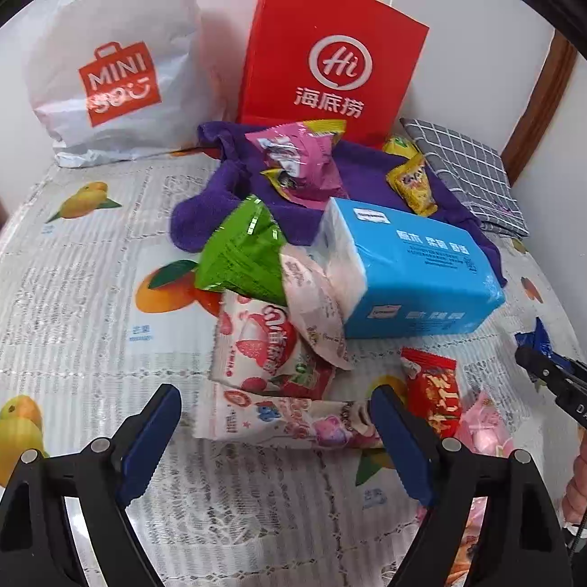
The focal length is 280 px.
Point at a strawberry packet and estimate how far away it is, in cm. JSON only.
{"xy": [263, 347], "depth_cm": 15.4}
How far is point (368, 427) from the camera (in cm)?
13.4
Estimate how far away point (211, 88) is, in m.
0.25
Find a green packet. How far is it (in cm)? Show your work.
Location: (242, 253)
Endpoints: (239, 293), (259, 199)
Size in the image = √((259 − 239)² + (293 − 199)²) = 96 px
True size ≈ 6.1 cm
Depth = focal length × true size / size in the image = 280 × 6.1 / 96 = 17.8 cm
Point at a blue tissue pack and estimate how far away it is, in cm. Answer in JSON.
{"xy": [412, 267], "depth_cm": 15.9}
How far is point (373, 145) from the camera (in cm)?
35.2
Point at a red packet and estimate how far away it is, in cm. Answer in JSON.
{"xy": [437, 391], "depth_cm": 15.3}
